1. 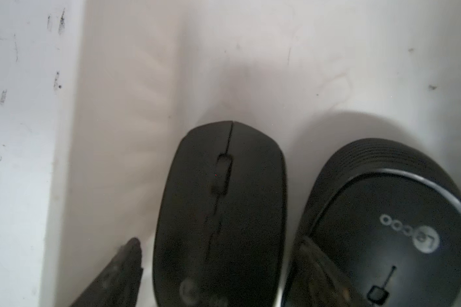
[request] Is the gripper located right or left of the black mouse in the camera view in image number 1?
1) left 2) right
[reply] 1)
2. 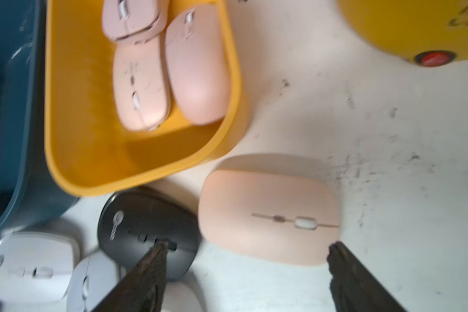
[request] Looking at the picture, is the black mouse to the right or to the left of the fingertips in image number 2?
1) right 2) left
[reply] 2)
